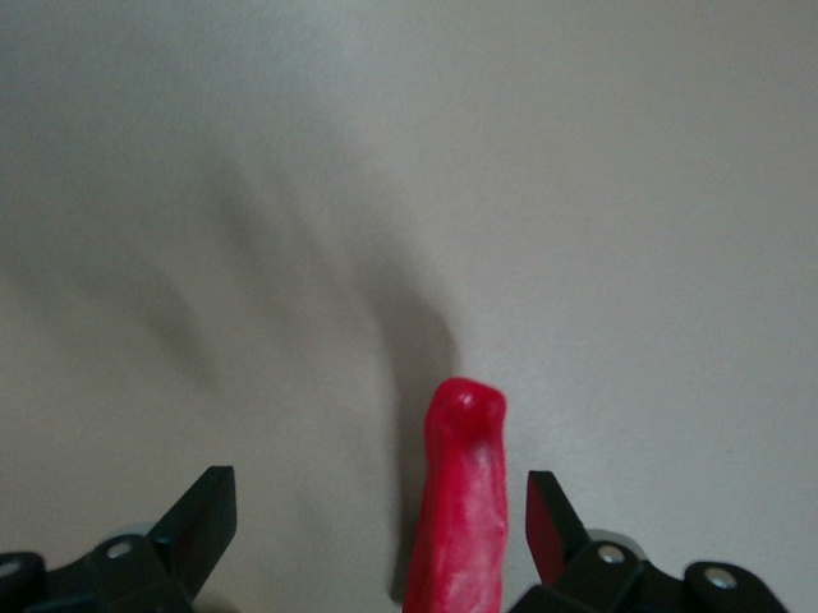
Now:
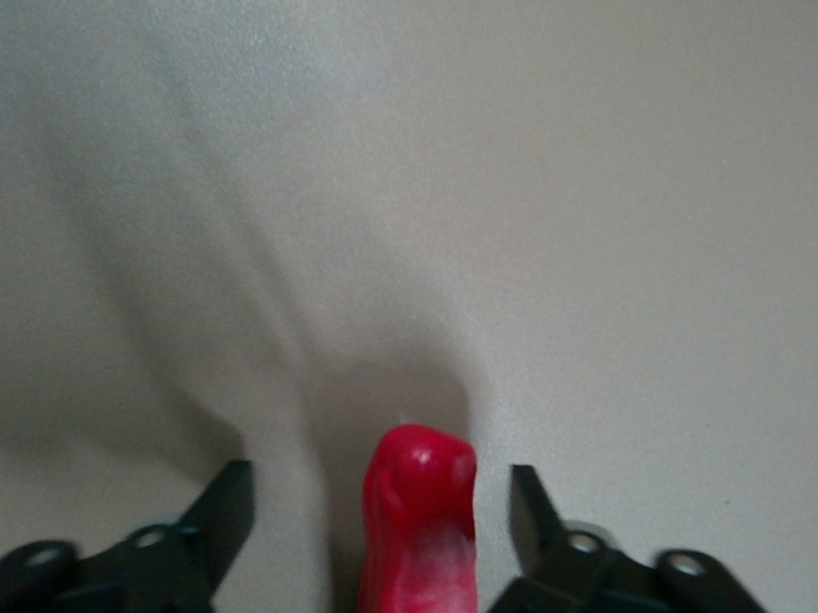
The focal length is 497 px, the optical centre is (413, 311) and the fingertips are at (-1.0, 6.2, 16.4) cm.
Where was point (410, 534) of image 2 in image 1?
[457, 452]
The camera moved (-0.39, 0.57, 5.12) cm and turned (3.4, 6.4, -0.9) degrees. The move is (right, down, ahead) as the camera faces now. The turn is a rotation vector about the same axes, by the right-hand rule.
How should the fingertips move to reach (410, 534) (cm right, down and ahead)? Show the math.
Same point in image 1: (457, 452)
Lens distortion: small
Without the rotation = (457, 452) rotated by (-3.4, -6.4, 0.9) degrees = (399, 484)
Disparity in y = 484 − 534 = -50 px
Pixels from centre = 484 − 311 = 173 px
Depth = (focal length × move down − pixels from centre × move ahead) ÷ disparity = (497 × 0.57 − 173 × 5.12) ÷ (-50) = (283.29 − 885.76) ÷ (-50) = -602.47 ÷ (-50) = 12.0 cm
Right of the camera = (x − centre x) × depth ÷ focal length = (410 − 413) × 12.0 ÷ 497 = -0.1 cm
Down from the camera = (y − centre y) × depth ÷ focal length = (534 − 311) × 12.0 ÷ 497 = 5.4 cm
Offset = (right, down, depth) − fingertips = (-0.1, 5.4, 12.0) − (-1.0, 6.2, 16.4) = (0.9, -0.8, -4.4) cm
If I closed now, would that point be between the fingertips? maybe
